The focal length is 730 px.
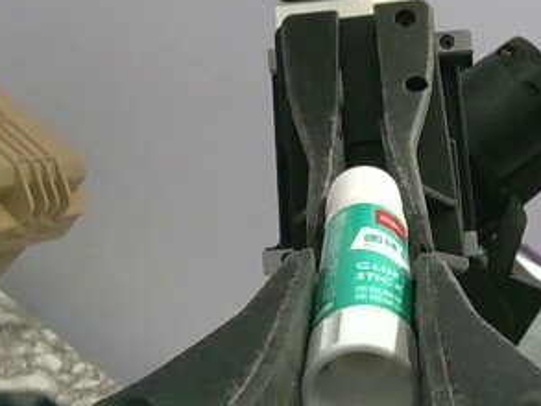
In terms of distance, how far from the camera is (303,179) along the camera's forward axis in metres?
0.259

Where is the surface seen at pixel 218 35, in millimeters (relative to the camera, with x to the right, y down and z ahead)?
(-54, -181, 797)

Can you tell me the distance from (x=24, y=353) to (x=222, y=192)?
256mm

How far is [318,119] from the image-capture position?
235 millimetres

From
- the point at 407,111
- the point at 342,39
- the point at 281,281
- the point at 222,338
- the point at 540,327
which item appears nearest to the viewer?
the point at 222,338

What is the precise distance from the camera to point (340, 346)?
0.368 ft

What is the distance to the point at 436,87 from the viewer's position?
0.255 meters

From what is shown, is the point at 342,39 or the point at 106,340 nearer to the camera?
the point at 342,39

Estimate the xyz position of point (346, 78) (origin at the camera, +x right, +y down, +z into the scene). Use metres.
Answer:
(0.028, -0.046, 0.268)

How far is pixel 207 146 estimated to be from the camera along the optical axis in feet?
2.691

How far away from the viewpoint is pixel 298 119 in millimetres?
238

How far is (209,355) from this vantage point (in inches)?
3.76

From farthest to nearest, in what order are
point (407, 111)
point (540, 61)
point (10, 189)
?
1. point (10, 189)
2. point (540, 61)
3. point (407, 111)

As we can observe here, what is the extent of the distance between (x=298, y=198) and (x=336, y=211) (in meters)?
0.096

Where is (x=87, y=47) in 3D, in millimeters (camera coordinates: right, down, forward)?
(-195, -171, 830)

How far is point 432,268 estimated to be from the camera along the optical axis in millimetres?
131

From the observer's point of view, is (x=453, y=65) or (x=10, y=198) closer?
(x=453, y=65)

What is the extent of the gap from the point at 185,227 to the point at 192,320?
0.107 meters

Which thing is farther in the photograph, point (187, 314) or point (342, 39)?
point (187, 314)

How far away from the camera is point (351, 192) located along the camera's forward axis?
0.169 m

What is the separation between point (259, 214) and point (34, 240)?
25.9 centimetres

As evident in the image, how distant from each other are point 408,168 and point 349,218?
5.6 centimetres

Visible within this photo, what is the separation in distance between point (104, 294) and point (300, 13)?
25.73 inches
